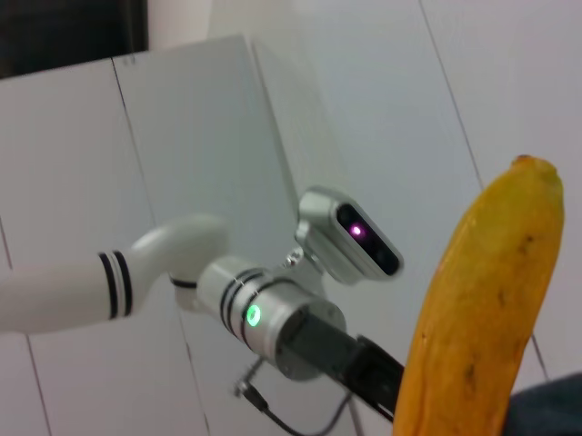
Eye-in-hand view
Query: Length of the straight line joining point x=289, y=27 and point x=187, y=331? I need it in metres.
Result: 0.76 m
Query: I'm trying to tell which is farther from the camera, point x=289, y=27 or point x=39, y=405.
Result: point x=39, y=405
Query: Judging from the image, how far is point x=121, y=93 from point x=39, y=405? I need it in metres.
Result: 0.78 m
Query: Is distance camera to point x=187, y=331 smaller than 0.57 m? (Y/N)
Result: N
